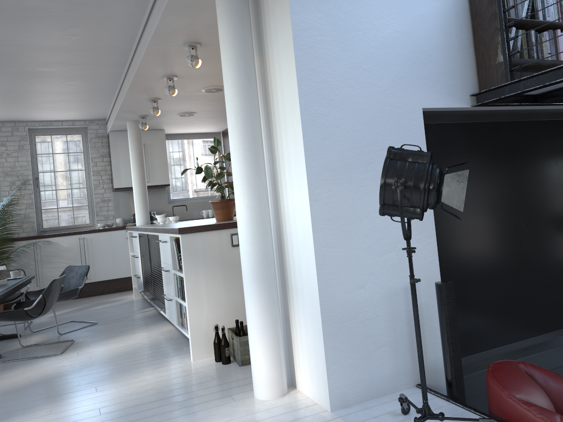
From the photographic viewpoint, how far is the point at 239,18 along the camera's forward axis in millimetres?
3391

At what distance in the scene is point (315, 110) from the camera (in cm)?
312

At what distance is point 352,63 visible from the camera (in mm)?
3256

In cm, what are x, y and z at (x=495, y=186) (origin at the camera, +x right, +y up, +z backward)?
(170, 4, -387)

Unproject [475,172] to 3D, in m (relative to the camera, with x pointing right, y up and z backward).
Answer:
(1.51, 0.15, -3.79)

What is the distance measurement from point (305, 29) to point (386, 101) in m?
0.74

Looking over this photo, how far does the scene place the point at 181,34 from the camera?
4578mm

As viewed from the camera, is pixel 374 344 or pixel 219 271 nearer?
pixel 374 344

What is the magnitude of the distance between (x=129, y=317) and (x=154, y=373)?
264 cm

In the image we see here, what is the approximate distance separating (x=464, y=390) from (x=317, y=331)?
1.07 metres

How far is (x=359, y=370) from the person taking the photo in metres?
3.13

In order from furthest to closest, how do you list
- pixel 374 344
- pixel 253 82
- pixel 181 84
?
pixel 181 84 → pixel 253 82 → pixel 374 344

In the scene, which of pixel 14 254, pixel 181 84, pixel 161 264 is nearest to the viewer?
pixel 161 264

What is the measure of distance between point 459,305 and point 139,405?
2432 millimetres

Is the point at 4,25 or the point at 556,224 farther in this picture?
the point at 4,25

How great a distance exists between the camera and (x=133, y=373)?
13.7ft

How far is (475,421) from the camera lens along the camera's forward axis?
2.50m

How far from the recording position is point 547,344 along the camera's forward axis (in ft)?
13.1

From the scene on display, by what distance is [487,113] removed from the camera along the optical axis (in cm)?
388

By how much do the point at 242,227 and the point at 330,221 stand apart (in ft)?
2.11

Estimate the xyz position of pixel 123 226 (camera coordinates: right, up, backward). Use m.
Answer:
(-2.91, -0.65, -9.00)

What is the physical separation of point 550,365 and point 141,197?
6493 mm

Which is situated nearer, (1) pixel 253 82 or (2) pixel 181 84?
(1) pixel 253 82
